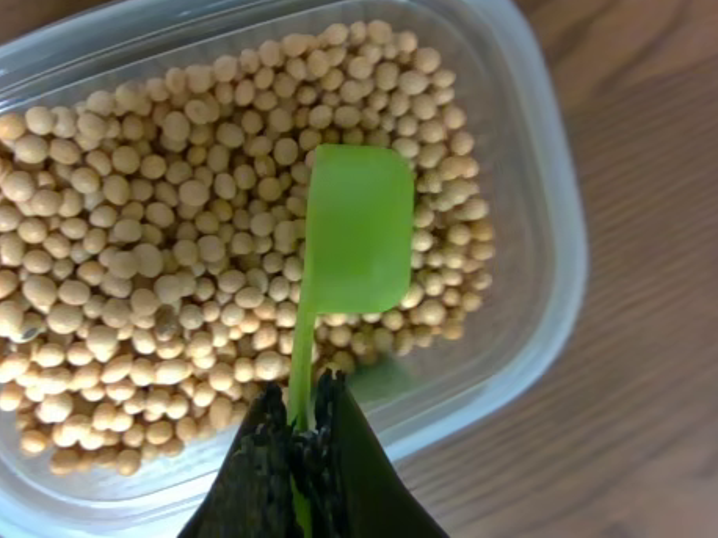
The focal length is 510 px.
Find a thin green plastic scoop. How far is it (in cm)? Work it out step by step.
Location: (356, 248)
Edges: (301, 285), (403, 296)
Apparent span = √((403 - 301)² + (296 - 285)²) = 103 px
True span ≈ 2.3 cm
Distance from the camera = focal length × true span / apparent span = 510 × 2.3 / 103 = 11.4 cm
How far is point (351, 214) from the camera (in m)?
0.11
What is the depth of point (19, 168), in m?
0.12
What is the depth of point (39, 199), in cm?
11.4
